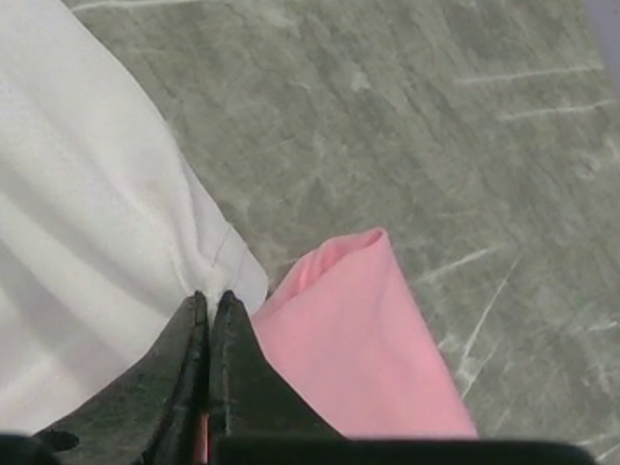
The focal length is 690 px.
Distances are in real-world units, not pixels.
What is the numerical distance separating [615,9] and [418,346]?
0.187 metres

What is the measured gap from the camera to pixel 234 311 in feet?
0.436

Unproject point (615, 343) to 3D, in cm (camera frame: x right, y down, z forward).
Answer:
(13.6, 5.0, 32.5)

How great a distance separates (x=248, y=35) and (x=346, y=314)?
0.100m

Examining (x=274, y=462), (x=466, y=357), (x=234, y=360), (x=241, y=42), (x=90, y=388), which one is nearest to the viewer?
(x=274, y=462)

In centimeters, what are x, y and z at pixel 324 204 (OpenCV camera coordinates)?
(0.4, -1.0, 24.7)

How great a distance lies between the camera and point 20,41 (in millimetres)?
169

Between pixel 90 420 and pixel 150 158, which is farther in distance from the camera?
pixel 150 158

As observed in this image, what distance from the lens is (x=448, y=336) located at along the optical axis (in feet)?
0.898

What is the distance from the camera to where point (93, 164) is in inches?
6.74

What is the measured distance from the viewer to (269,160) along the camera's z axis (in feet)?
0.776

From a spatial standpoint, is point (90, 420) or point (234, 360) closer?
point (90, 420)

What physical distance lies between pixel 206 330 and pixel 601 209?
253mm

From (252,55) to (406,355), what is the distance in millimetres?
114

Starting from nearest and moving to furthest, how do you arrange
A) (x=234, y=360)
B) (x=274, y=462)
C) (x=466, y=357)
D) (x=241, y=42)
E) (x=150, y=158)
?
(x=274, y=462)
(x=234, y=360)
(x=150, y=158)
(x=241, y=42)
(x=466, y=357)

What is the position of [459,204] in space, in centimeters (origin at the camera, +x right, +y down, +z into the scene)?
(5.8, -1.1, 28.0)

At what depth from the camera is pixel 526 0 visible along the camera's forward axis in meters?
0.307

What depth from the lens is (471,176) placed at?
11.20 inches

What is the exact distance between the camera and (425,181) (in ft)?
0.893

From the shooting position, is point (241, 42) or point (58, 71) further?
point (241, 42)

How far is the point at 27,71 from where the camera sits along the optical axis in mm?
168

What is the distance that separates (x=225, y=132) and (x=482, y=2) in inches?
5.26

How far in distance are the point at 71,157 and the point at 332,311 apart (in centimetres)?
9.3
